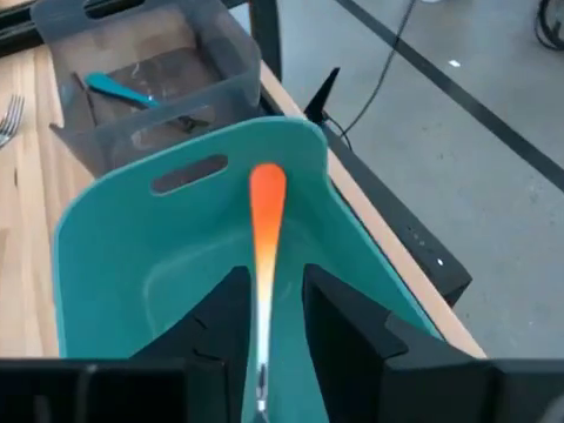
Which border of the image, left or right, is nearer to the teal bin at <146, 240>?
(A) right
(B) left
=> (B) left
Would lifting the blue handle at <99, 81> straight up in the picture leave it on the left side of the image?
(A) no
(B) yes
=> (B) yes
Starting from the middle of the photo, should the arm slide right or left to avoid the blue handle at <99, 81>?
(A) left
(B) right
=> (B) right
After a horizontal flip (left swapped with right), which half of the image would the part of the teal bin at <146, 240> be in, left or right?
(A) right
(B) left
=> (A) right
